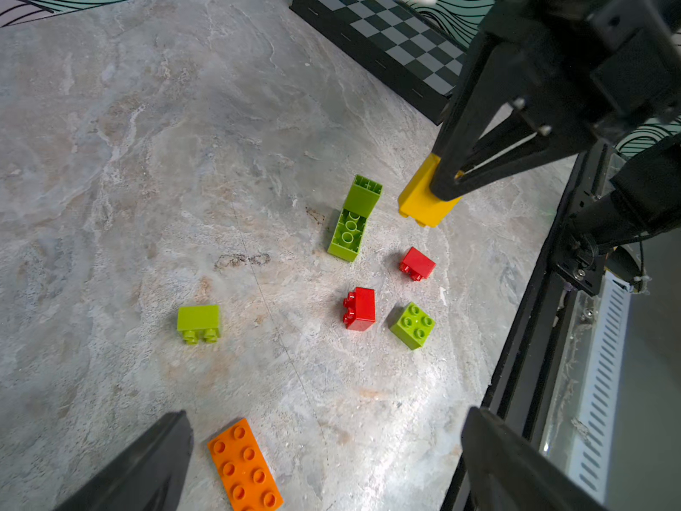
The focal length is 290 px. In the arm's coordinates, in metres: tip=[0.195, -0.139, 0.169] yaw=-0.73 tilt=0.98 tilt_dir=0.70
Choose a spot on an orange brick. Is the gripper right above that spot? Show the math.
Orange brick: at (252, 492)
Where the gripper would land: (285, 426)
Error right in the image ~ -0.023 m
Error up in the image ~ -0.041 m
Image right, in the arm's axes = (cos(yaw), sin(yaw)) = (cos(-0.73), sin(-0.73)) = (0.745, -0.667)
Image up, in the arm's axes = (-sin(yaw), cos(yaw)) = (0.667, 0.745)
Move = error right * image right + error up * image up = -0.023 * (0.745, -0.667) + (-0.041) * (0.667, 0.745) = (-0.044, -0.015) m
Goal = tip + move = (0.195, -0.139) + (-0.044, -0.015) = (0.151, -0.154) m
Length of the move = sqrt((-0.044)**2 + (-0.015)**2) = 0.046 m
Lined up (within 0.02 m)? 0.046 >= 0.02, so no
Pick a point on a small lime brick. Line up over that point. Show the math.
Small lime brick: at (414, 325)
Where the gripper would land: (285, 426)
Error right in the image ~ 0.124 m
Error up in the image ~ 0.082 m
Image right, in the arm's axes = (cos(yaw), sin(yaw)) = (cos(-0.73), sin(-0.73)) = (0.745, -0.667)
Image up, in the arm's axes = (-sin(yaw), cos(yaw)) = (0.667, 0.745)
Move = error right * image right + error up * image up = 0.124 * (0.745, -0.667) + 0.082 * (0.667, 0.745) = (0.147, -0.022) m
Goal = tip + move = (0.195, -0.139) + (0.147, -0.022) = (0.342, -0.161) m
Length of the move = sqrt(0.147**2 + (-0.022)**2) = 0.149 m
Lined up already (within 0.02 m)? 0.149 >= 0.02, so no
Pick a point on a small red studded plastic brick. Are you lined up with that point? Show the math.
Small red studded plastic brick: at (417, 265)
Where the gripper would land: (285, 426)
Error right in the image ~ 0.133 m
Error up in the image ~ 0.144 m
Image right, in the arm's axes = (cos(yaw), sin(yaw)) = (cos(-0.73), sin(-0.73)) = (0.745, -0.667)
Image up, in the arm's axes = (-sin(yaw), cos(yaw)) = (0.667, 0.745)
Move = error right * image right + error up * image up = 0.133 * (0.745, -0.667) + 0.144 * (0.667, 0.745) = (0.195, 0.019) m
Goal = tip + move = (0.195, -0.139) + (0.195, 0.019) = (0.390, -0.120) m
Length of the move = sqrt(0.195**2 + 0.019**2) = 0.196 m
Lined up (within 0.02 m)? 0.196 >= 0.02, so no
